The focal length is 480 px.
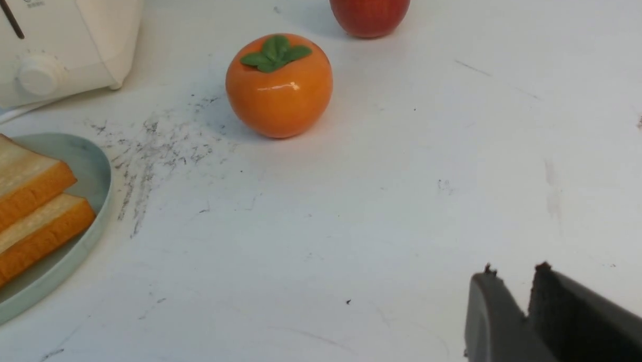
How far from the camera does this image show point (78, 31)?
413mm

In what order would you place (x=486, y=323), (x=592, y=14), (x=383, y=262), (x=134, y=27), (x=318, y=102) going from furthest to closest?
(x=134, y=27) > (x=592, y=14) > (x=318, y=102) > (x=383, y=262) > (x=486, y=323)

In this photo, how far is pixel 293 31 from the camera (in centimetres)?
53.4

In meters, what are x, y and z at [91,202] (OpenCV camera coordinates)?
(-0.167, 0.016, 0.351)

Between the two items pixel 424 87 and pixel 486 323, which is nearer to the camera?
pixel 486 323

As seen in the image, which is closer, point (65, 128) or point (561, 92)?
point (561, 92)

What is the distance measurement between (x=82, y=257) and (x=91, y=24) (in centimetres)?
21.6

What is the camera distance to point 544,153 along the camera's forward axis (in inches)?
12.91

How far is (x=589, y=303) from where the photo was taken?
92 millimetres

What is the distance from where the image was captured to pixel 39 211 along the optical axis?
11.75 inches

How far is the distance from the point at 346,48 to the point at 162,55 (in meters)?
0.20

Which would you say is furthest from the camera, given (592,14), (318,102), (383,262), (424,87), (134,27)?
(134,27)

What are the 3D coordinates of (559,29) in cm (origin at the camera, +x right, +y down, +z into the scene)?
(22.5, -14.3, 45.4)

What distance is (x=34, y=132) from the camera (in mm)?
446

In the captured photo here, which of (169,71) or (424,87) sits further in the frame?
(169,71)

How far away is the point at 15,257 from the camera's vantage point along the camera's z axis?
27.9 centimetres

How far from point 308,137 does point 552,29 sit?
0.866 feet

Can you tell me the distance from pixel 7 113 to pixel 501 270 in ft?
1.52

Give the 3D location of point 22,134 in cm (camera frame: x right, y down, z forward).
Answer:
(-27.4, -4.3, 44.6)

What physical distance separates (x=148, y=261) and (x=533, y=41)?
380 millimetres

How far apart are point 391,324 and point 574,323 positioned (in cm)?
16.9

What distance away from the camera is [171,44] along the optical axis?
0.55 metres

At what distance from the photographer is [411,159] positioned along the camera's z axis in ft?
1.13
